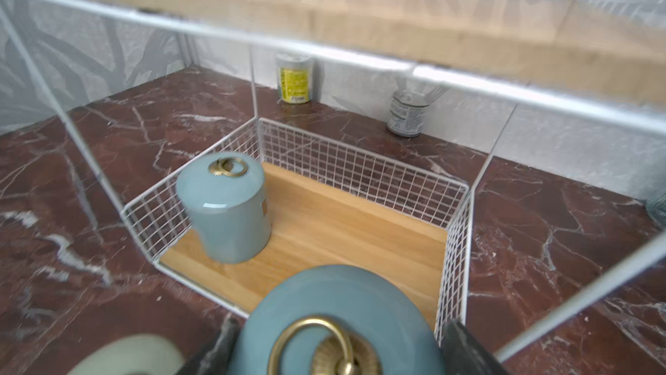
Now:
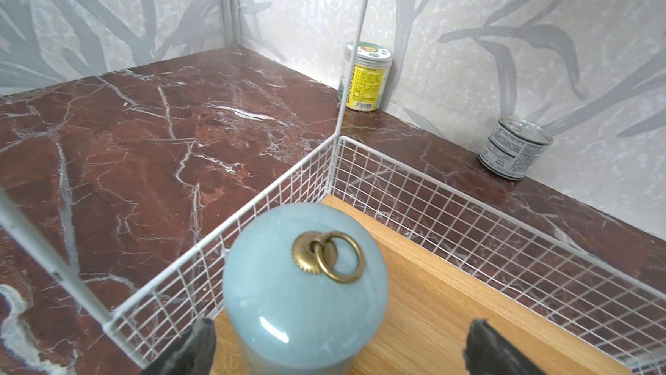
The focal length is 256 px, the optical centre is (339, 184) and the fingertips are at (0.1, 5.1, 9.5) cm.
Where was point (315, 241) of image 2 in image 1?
[218, 162]
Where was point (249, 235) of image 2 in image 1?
[187, 169]
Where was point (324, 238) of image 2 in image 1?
[224, 160]
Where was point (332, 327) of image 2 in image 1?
[230, 195]
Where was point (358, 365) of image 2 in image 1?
[271, 244]
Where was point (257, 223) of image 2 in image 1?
[192, 164]
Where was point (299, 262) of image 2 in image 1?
[212, 172]
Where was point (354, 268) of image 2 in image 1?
[242, 170]
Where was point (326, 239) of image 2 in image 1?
[225, 160]
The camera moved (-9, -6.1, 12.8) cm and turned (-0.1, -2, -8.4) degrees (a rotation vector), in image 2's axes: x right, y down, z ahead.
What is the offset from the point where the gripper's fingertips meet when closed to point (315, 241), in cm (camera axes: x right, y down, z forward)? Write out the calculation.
Match in image 1: (218, 162)
Lens distortion: small, but non-square pixels can throw off triangulation
Depth by eye ≈ 12.0 cm
Right of the camera ≈ -1.1 cm
Down from the camera ≈ 2.5 cm
Offset = (right, down, depth) − fingertips = (-1.1, 2.5, 12.0) − (0.1, 5.1, 9.5) = (-1.2, -2.6, 2.5) cm
Between the fingers? no
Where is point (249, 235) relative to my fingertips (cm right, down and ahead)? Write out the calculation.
Match in image 1: (187, 169)
Lens distortion: small
Corrected for the turn = (187, 169) rotated by (0.1, 2, 8.4) degrees = (203, 148)
Parallax in y = 148 − 235 = -87 px
Pixels from centre = 148 − 184 = -36 px
Depth = (focal length × move down − pixels from centre × move ahead) / parallax = (256 × (-6.1) − (-36) × 12.8) / (-87) = (-1561.6 − (-460.8)) / (-87) = -1100.8 / (-87) = 12.7 cm
Right of the camera = (x − centre x) × depth / focal length = (249 − 339) × 12.7 / 256 = -4.5 cm
Down from the camera = (y − centre y) × depth / focal length = (235 − 184) × 12.7 / 256 = 2.5 cm
Offset = (right, down, depth) − fingertips = (-4.5, 2.5, 12.7) − (0.1, 5.1, 9.5) = (-4.6, -2.6, 3.2) cm
Between the fingers? no
